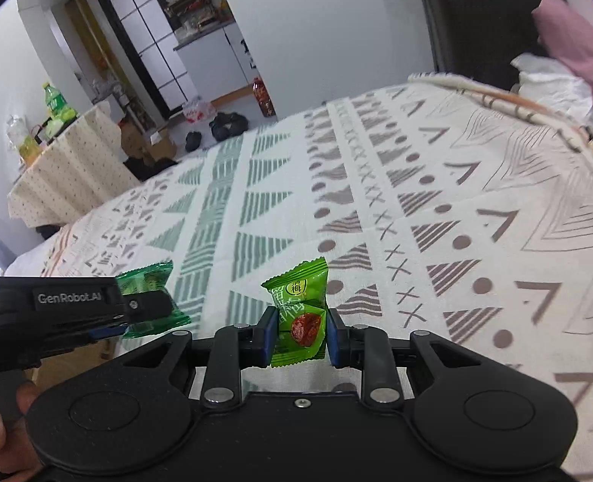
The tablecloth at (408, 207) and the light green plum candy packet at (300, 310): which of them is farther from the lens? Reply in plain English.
Of the pair the tablecloth at (408, 207) and the light green plum candy packet at (300, 310), the one farther out is the tablecloth.
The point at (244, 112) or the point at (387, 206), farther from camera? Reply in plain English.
When the point at (244, 112) and the point at (387, 206) are compared by camera distance, the farther is the point at (244, 112).
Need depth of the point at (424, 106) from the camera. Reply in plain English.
In camera coordinates, the point at (424, 106) has a depth of 36 cm.
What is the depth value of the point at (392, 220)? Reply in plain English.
The distance from the camera to the point at (392, 220) is 26 cm.
